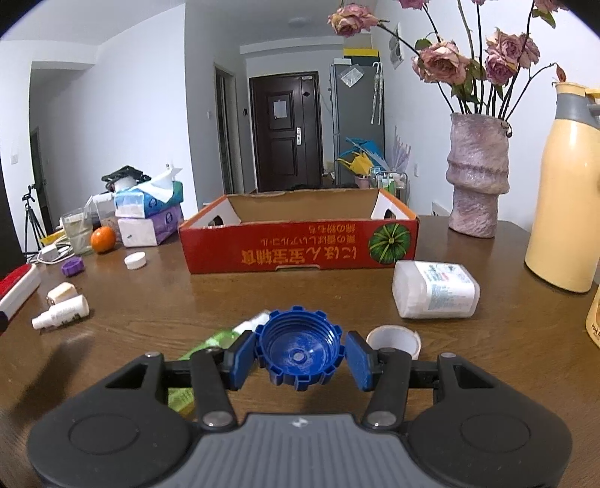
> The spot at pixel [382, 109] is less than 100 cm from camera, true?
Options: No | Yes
No
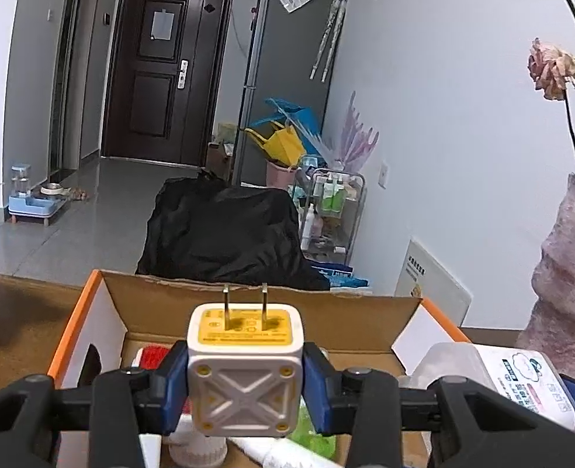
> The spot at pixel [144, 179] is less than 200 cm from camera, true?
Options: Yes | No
No
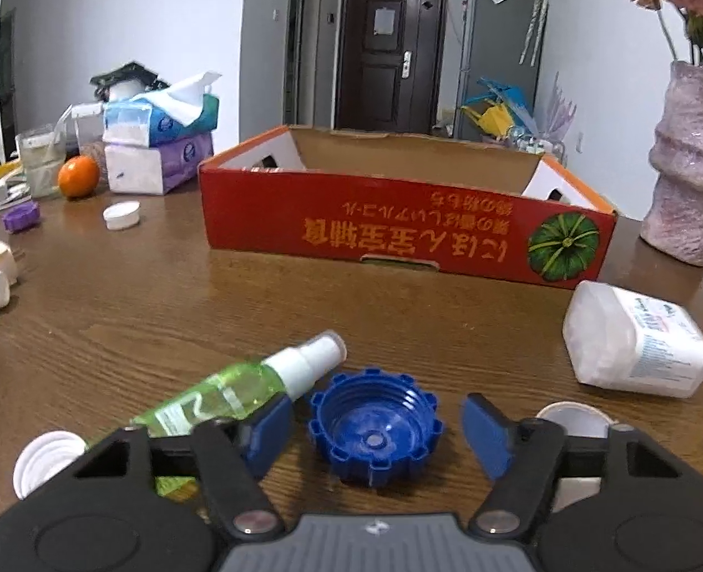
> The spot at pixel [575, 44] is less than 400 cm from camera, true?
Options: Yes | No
Yes
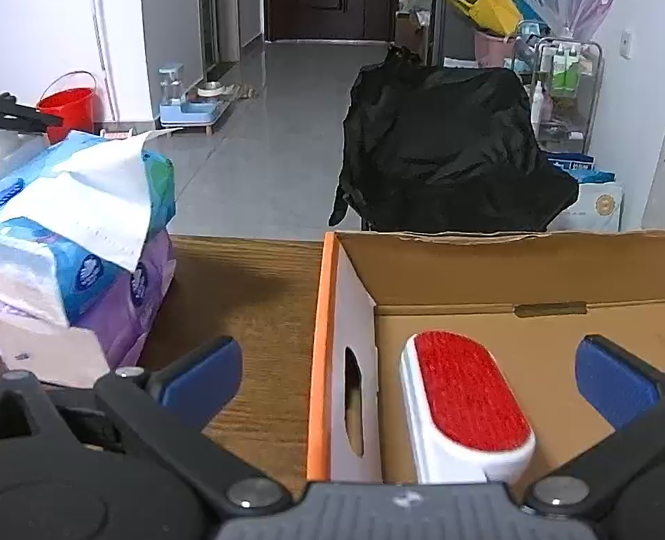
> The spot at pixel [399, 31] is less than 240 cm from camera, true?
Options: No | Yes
No
